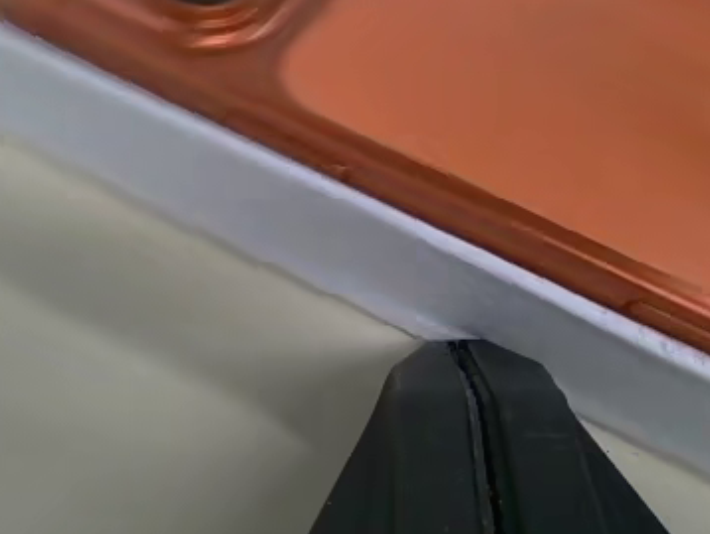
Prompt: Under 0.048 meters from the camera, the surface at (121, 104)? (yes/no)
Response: No

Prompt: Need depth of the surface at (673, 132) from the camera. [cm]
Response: I'd estimate 10.1 centimeters.

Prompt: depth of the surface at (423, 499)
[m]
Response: Its depth is about 0.062 meters.

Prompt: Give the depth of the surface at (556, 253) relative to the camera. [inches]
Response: Close to 3.5 inches.

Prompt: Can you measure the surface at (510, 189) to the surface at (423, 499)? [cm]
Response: Roughly 4.2 centimeters.

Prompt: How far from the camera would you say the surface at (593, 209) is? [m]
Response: Estimated at 0.090 meters.

